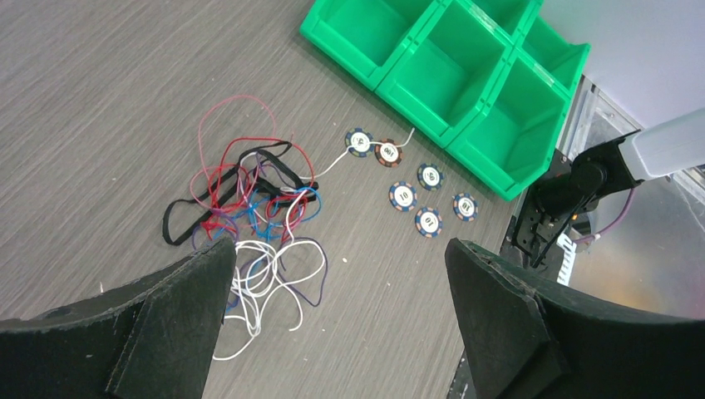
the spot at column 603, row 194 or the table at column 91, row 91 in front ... the table at column 91, row 91
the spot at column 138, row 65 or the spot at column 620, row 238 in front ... the spot at column 138, row 65
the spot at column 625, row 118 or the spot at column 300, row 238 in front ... the spot at column 300, row 238
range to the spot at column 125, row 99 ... 0.38 meters
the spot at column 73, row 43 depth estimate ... 0.37 meters
